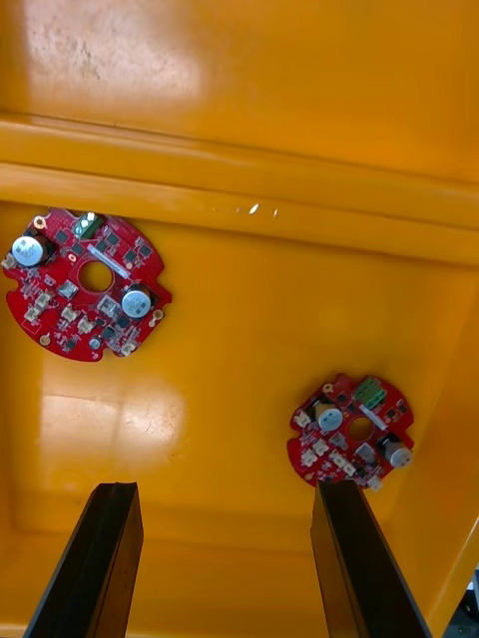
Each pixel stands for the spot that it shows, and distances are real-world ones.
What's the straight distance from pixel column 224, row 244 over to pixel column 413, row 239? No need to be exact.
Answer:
0.10 m.
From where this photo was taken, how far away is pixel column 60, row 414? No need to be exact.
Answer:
0.27 m.
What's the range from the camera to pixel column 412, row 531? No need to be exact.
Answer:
0.29 m.
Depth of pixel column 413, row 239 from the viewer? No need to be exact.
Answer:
0.17 m.
